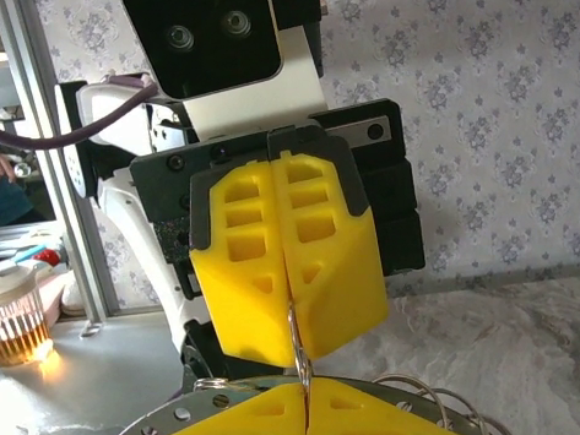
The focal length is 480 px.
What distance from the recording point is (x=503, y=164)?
2.339 ft

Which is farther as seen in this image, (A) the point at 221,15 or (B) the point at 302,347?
(A) the point at 221,15

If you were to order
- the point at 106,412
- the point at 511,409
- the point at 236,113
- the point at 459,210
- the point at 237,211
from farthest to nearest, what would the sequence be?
the point at 459,210 > the point at 106,412 > the point at 511,409 > the point at 236,113 > the point at 237,211

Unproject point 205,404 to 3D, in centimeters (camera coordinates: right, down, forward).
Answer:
(-2.3, 5.2, 13.2)

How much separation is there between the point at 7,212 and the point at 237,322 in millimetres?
1396

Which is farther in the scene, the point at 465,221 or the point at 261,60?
the point at 465,221

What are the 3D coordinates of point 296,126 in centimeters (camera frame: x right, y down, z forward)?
(0.2, -3.1, 16.7)

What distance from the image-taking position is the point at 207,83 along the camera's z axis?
0.158m

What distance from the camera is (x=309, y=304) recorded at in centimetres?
11.0

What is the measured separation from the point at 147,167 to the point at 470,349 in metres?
0.524

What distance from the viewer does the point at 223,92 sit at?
175 mm

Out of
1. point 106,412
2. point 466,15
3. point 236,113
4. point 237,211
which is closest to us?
point 237,211

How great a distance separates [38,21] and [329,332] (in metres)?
0.696

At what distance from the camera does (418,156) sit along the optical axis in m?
0.707

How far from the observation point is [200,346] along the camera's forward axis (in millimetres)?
411

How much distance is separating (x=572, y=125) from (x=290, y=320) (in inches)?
28.96

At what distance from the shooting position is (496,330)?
0.613 meters

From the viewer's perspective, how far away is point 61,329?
2.455 ft

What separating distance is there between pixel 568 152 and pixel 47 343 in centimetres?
81.9

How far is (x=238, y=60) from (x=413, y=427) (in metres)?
0.121

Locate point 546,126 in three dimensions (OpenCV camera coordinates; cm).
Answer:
(37.7, -13.3, 69.4)

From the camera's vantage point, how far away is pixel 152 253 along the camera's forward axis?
1.518ft
